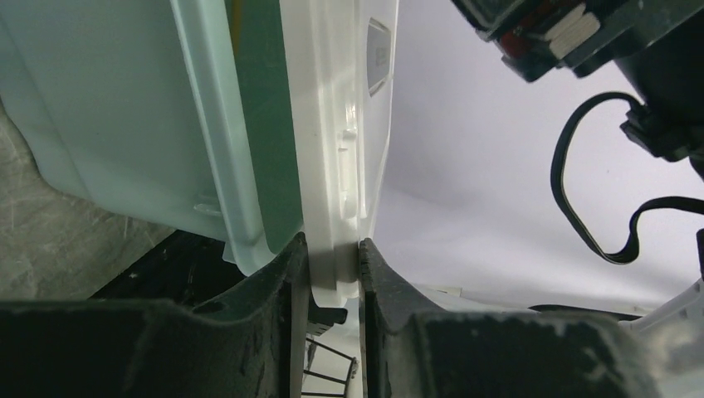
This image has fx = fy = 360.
<question>Estimate the real-world distance between point (80, 62) and point (389, 304).
1. 16.2 centimetres
2. 10.3 centimetres</question>
<answer>1.</answer>
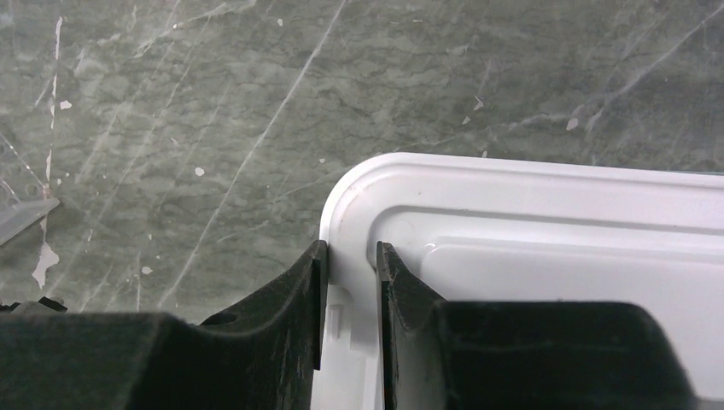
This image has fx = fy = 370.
<question>Estimate the real-world distance between point (314, 23) and point (341, 289).
1. 84.3 centimetres
2. 42.7 centimetres
3. 21.6 centimetres</question>
<answer>3.</answer>
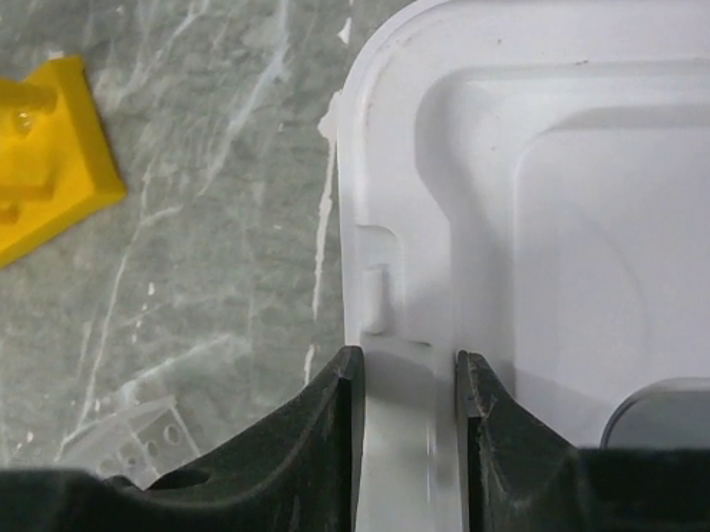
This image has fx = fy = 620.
<question>Estimate the real-world distance between point (86, 400) and point (471, 425).
1. 63.7 centimetres
2. 32.7 centimetres</question>
<answer>2.</answer>
